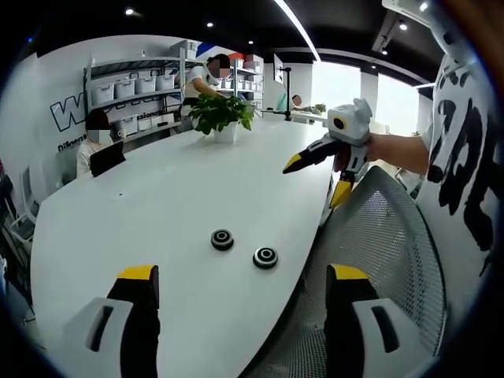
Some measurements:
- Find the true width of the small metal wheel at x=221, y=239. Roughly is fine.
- The small metal wheel at x=221, y=239: about 4 centimeters.
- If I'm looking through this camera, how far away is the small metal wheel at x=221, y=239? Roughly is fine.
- Somewhere near 30 centimeters.
